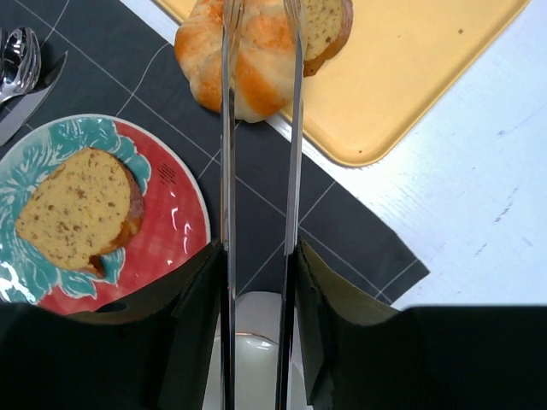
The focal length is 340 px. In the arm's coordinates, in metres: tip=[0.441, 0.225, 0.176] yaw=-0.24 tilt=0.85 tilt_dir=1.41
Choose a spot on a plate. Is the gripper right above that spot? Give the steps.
Plate: pixel (175, 230)
Where the gripper would land: (282, 222)
Gap right in the image: about -0.094 m
Gap up in the image: about -0.008 m
Image right, in the arm's axes = (cos(yaw), sin(yaw)) = (cos(-0.24), sin(-0.24)) = (0.971, -0.238)
Image up, in the arm's axes = (-sin(yaw), cos(yaw)) = (0.238, 0.971)
Move = gap right * image right + gap up * image up = -0.094 * (0.971, -0.238) + (-0.008) * (0.238, 0.971) = (-0.093, 0.015) m
Target = tip + move = (0.441, 0.225) + (-0.093, 0.015) = (0.348, 0.240) m
Length of the move = sqrt((-0.093)^2 + 0.015^2) = 0.094 m
Lined up (within 0.02 m)? 0.094 >= 0.02, so no
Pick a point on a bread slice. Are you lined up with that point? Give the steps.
Bread slice: pixel (84, 213)
Where the gripper would land: (282, 222)
Gap right in the image: about -0.168 m
Gap up in the image: about 0.008 m
Image right, in the arm's axes = (cos(yaw), sin(yaw)) = (cos(-0.24), sin(-0.24)) = (0.971, -0.238)
Image up, in the arm's axes = (-sin(yaw), cos(yaw)) = (0.238, 0.971)
Move = gap right * image right + gap up * image up = -0.168 * (0.971, -0.238) + 0.008 * (0.238, 0.971) = (-0.161, 0.048) m
Target = tip + move = (0.441, 0.225) + (-0.161, 0.048) = (0.280, 0.273) m
Length of the move = sqrt((-0.161)^2 + 0.048^2) = 0.168 m
Lined up (within 0.02 m)? 0.168 >= 0.02, so no
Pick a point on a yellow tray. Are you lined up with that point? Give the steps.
Yellow tray: pixel (411, 47)
Where the gripper would land: (282, 222)
Gap right in the image: about 0.109 m
Gap up in the image: about 0.149 m
Image right, in the arm's axes = (cos(yaw), sin(yaw)) = (cos(-0.24), sin(-0.24)) = (0.971, -0.238)
Image up, in the arm's axes = (-sin(yaw), cos(yaw)) = (0.238, 0.971)
Move = gap right * image right + gap up * image up = 0.109 * (0.971, -0.238) + 0.149 * (0.238, 0.971) = (0.141, 0.119) m
Target = tip + move = (0.441, 0.225) + (0.141, 0.119) = (0.582, 0.344) m
Length of the move = sqrt(0.141^2 + 0.119^2) = 0.185 m
Lined up (within 0.02 m)? 0.185 >= 0.02, so no
